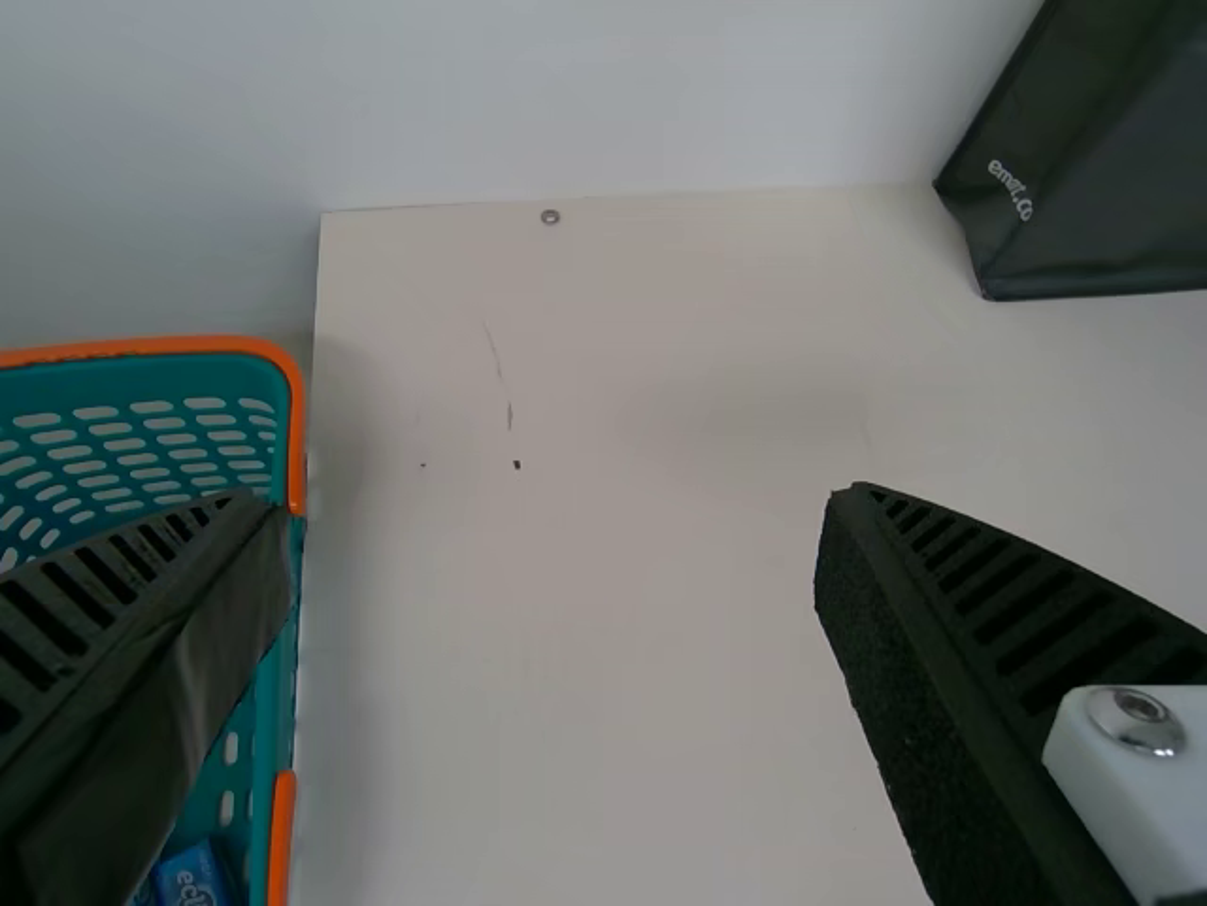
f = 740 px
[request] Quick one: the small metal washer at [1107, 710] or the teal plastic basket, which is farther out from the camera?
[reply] the teal plastic basket
